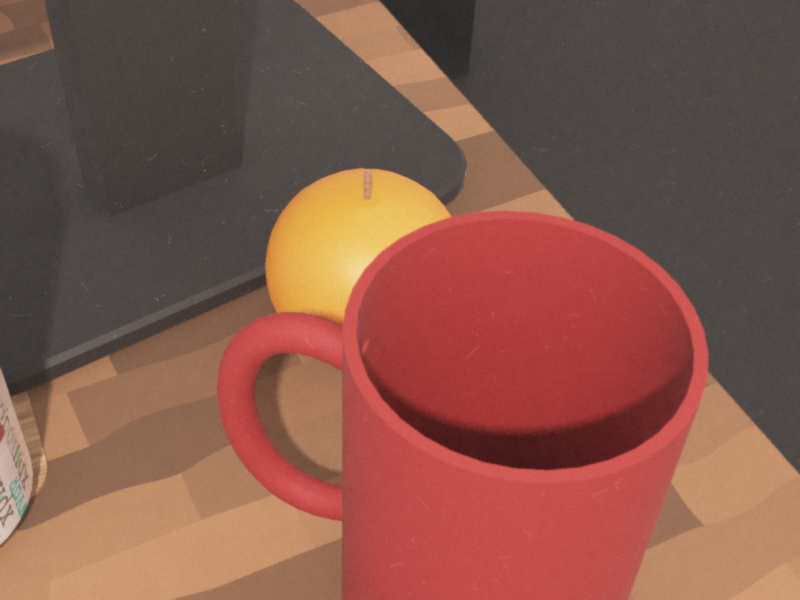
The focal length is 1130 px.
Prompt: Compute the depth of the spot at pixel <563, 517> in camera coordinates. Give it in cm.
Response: 22.8 centimetres.

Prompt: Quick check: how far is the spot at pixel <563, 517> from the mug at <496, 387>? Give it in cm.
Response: 9.1 centimetres.

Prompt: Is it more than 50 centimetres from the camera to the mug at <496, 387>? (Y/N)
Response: N.

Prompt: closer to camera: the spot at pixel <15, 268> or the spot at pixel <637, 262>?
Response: The spot at pixel <637, 262>.

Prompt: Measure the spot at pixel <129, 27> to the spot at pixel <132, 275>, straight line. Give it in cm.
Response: 8.5 centimetres.

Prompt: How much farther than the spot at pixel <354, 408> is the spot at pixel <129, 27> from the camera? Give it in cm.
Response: 13.1 centimetres.

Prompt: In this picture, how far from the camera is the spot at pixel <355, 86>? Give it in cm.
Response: 48.0 centimetres.

